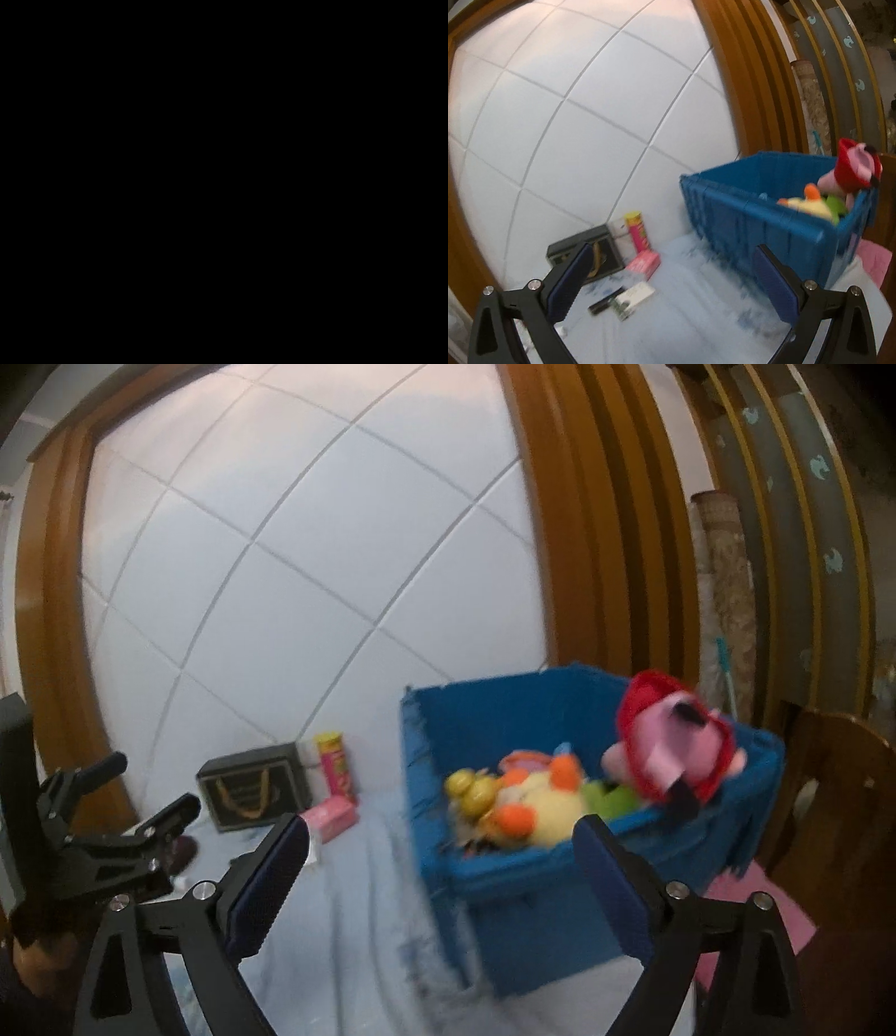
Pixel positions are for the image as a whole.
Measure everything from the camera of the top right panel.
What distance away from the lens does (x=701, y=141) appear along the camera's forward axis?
0.862 meters

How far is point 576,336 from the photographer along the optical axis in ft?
1.202

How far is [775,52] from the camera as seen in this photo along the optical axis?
78.1 cm

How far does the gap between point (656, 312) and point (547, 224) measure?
584 millimetres

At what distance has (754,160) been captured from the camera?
2.582ft

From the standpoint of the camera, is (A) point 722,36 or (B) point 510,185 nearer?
(B) point 510,185

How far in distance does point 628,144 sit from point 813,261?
0.732 m

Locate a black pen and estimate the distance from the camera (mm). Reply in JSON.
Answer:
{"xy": [603, 302], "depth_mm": 490}

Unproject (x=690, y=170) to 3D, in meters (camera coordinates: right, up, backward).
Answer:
(0.084, 0.050, -0.864)

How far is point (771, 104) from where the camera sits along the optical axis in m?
0.786

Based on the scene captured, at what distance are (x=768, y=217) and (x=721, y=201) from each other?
0.145m

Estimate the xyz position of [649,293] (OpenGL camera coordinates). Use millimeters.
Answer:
(-68, -334, -497)

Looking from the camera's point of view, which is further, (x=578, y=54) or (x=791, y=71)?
(x=791, y=71)

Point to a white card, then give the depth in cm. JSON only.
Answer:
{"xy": [634, 296], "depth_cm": 49.3}

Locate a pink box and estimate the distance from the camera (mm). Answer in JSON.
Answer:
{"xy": [644, 263], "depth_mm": 622}

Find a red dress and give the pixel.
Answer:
(853, 169)

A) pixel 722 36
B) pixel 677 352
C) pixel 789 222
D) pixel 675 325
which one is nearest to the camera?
pixel 789 222

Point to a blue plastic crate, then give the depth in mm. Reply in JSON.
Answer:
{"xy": [761, 215], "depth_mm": 304}

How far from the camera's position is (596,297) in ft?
1.803

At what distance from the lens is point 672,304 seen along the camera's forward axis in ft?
1.548

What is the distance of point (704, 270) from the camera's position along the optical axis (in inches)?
23.21

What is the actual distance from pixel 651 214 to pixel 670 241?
152mm
